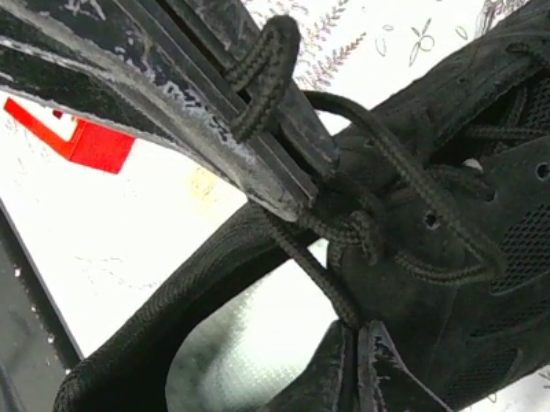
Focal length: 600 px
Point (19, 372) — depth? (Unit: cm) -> About 35.2cm.
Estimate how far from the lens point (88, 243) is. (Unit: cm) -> About 33.9cm.
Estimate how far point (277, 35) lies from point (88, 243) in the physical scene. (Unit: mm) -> About 263mm.
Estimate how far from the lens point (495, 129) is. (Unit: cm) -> About 14.3cm.
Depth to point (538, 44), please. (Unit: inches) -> About 5.7in.
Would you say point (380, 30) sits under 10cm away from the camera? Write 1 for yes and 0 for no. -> 0
